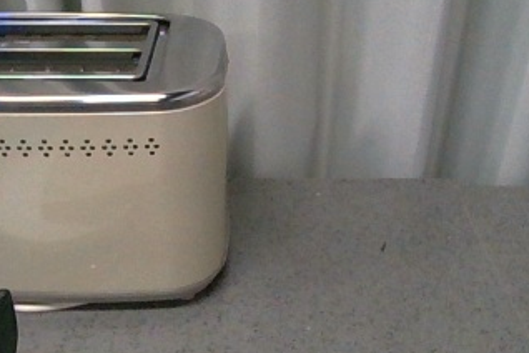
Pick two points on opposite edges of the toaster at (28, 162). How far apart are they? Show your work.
Real span: about 22.2 cm
Endpoints: (28, 12), (28, 303)
Span in pixels = 303 - 12 = 291 px
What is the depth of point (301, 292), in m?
0.515
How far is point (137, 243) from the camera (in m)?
0.458
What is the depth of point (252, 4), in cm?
58.2
